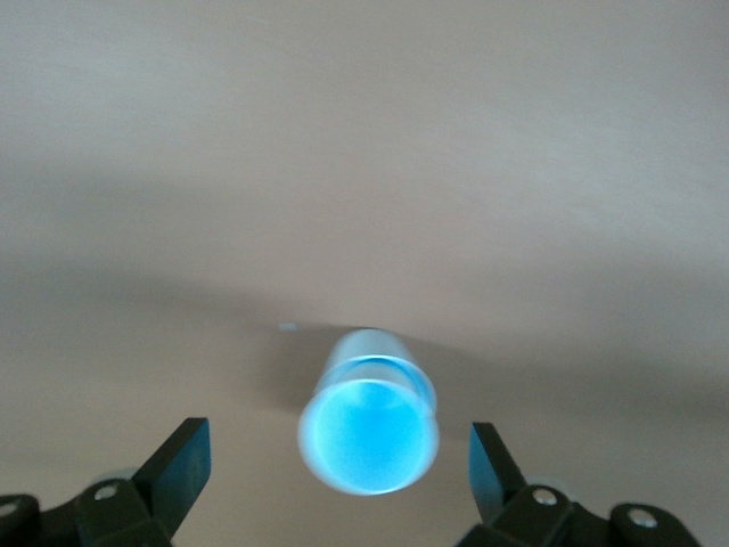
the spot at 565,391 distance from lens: 39 centimetres
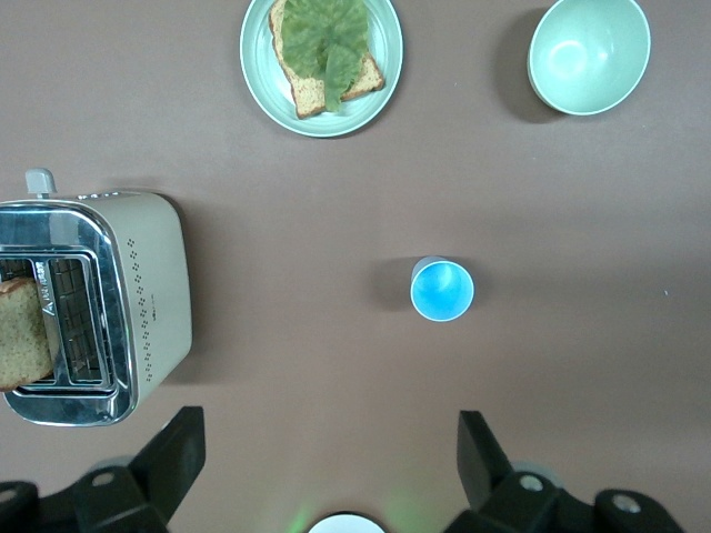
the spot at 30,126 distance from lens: 57 centimetres
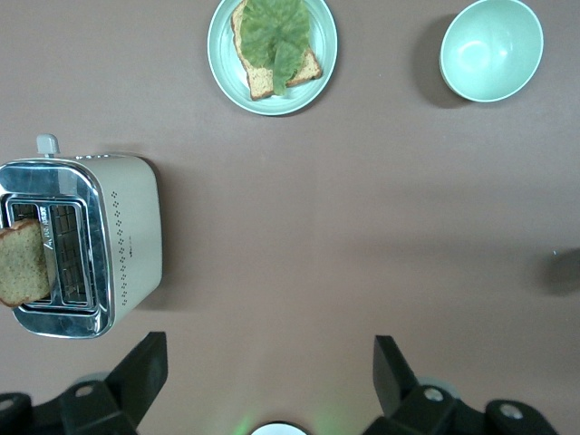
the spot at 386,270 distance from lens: 62 centimetres
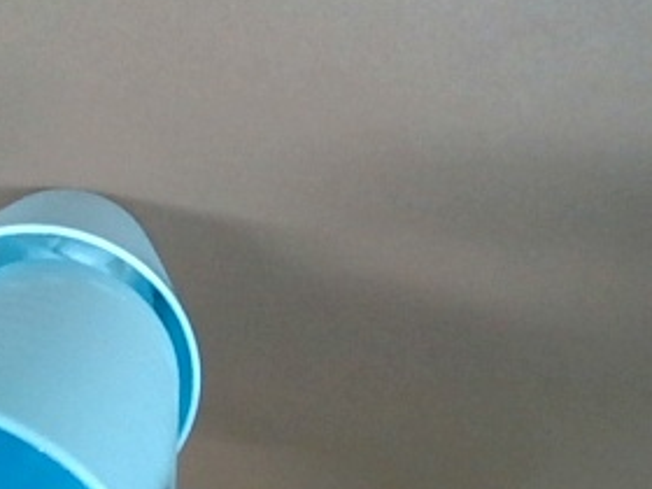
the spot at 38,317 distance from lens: 16 centimetres
